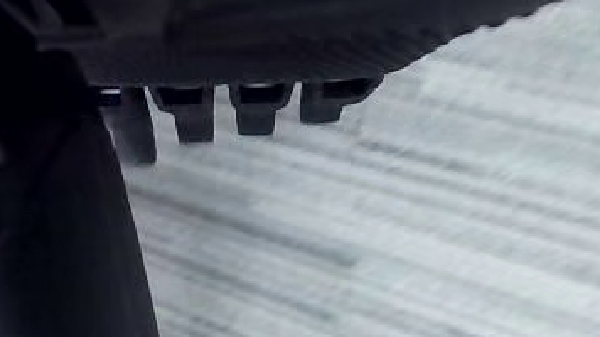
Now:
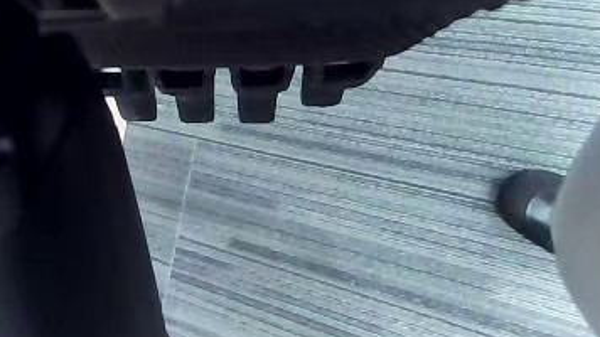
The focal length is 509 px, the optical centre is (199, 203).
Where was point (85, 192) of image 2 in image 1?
on the gripper
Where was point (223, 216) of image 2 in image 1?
hidden
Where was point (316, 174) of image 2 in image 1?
hidden
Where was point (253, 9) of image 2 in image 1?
on the gripper
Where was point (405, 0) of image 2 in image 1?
on the gripper
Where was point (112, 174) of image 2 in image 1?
on the gripper
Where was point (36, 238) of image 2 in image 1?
on the gripper
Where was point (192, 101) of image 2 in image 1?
on the gripper
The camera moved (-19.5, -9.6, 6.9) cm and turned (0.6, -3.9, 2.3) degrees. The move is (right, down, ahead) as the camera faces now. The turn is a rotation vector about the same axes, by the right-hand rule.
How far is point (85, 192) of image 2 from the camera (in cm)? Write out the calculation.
In image 1: it moves with the camera, so can't triangulate
Depth: about 6.2 cm
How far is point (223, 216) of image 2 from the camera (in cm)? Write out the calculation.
In image 1: hidden, so can't triangulate
Depth: about 64.5 cm
